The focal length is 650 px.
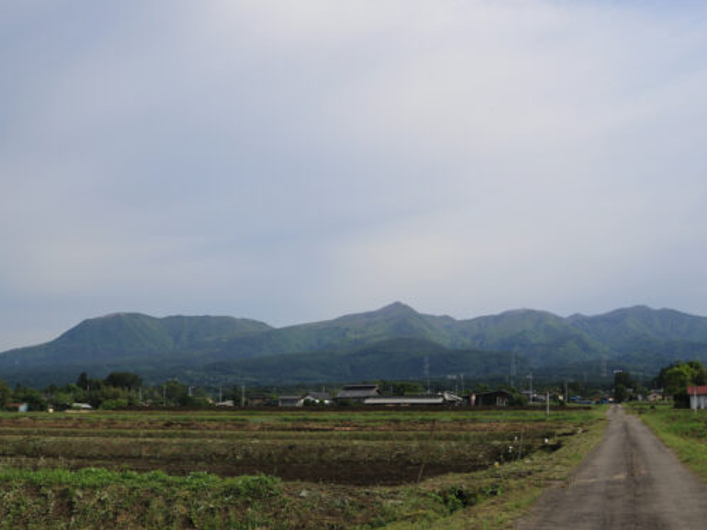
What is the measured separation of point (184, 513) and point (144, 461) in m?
21.6

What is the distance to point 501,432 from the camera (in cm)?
5931

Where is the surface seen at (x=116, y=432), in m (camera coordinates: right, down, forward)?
(-22.65, 16.01, 62.86)

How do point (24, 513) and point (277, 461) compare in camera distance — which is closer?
point (24, 513)

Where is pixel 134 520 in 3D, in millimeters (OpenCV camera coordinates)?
(-7325, 8593, 22139)

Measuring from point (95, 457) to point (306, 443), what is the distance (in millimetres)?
14659

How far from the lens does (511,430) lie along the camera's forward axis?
2415 inches

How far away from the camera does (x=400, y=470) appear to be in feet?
121

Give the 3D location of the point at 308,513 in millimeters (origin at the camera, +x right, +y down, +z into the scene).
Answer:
(-1480, 8201, 21661)

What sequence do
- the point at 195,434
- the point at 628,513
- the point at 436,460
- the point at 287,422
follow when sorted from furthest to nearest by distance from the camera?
the point at 287,422, the point at 195,434, the point at 436,460, the point at 628,513

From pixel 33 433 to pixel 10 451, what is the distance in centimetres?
1366

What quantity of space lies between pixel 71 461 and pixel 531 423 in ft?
162

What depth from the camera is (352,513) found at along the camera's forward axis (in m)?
21.9

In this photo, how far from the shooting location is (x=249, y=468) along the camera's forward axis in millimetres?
37714

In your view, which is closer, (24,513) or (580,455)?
(24,513)

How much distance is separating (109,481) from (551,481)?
1678cm

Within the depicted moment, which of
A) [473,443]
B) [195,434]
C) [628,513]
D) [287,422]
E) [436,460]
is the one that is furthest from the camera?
[287,422]

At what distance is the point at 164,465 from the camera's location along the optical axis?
130ft

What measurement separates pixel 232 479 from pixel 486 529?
10.7 metres

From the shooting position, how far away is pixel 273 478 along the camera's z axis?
23817 millimetres

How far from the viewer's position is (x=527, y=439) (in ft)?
176

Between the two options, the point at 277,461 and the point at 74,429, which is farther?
the point at 74,429

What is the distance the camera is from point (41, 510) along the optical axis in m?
23.2
